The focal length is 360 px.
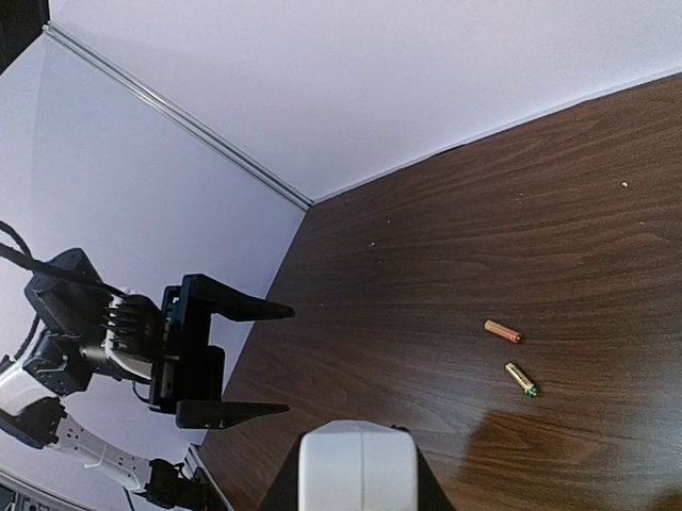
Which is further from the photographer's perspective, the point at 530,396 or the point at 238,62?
the point at 238,62

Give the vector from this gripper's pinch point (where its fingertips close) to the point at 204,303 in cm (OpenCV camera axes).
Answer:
(-11.3, -1.5, 17.4)

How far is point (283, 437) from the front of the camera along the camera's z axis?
51.4 centimetres

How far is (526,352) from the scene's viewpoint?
0.994ft

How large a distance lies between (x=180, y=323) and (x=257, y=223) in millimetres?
720

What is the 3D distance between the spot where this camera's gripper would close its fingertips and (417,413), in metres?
0.305

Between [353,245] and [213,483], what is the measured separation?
56.1 cm

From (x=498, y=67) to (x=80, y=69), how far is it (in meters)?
0.969

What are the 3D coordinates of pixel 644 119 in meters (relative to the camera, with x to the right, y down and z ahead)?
(0.346, -0.155, 0.299)

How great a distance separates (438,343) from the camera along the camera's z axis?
1.300 ft

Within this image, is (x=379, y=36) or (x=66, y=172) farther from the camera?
(x=66, y=172)

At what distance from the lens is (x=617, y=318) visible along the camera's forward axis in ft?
0.807

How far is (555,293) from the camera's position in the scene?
1.018 feet

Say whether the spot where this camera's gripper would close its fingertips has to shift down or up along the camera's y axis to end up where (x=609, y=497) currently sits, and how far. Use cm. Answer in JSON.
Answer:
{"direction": "down", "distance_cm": 12.5}

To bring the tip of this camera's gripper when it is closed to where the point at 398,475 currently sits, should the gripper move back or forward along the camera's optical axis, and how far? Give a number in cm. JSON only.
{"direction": "back", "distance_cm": 2.5}

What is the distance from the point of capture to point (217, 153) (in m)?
0.906

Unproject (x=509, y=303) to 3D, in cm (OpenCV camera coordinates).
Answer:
(17.0, 5.3, 34.8)

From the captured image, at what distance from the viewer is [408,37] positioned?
0.458 m

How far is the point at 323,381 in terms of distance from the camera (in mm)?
520

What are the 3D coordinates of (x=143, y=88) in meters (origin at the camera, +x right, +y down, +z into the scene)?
(-0.530, -0.430, 0.775)

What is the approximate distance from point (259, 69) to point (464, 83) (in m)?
0.386

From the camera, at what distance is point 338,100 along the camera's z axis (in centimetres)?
63.0

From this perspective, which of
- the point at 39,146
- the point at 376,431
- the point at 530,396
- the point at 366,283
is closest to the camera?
the point at 376,431

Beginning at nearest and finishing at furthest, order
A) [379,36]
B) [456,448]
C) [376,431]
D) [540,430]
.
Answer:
[376,431] → [540,430] → [456,448] → [379,36]

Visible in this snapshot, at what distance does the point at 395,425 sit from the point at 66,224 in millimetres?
798

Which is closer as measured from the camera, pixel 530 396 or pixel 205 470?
pixel 530 396

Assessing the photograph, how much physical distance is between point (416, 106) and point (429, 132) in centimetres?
5.7
